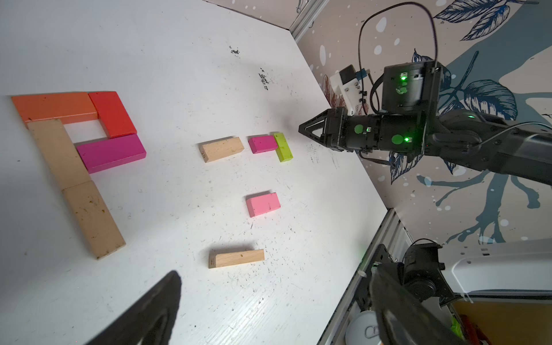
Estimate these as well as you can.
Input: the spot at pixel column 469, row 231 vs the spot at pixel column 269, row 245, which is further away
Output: spot at pixel column 469, row 231
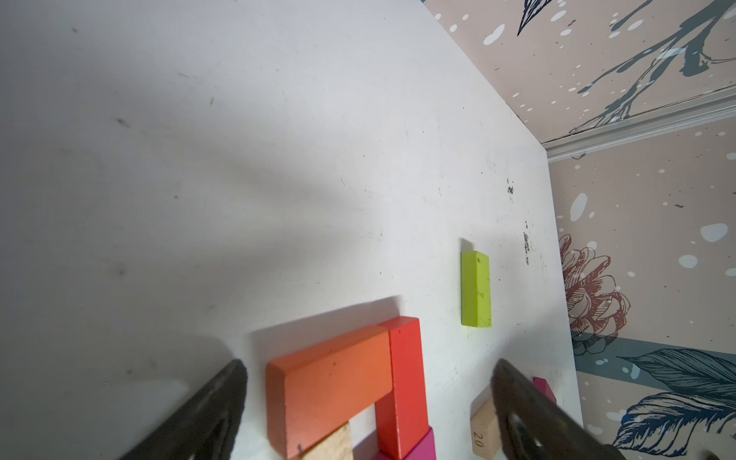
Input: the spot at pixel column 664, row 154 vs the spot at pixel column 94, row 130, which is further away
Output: spot at pixel column 664, row 154
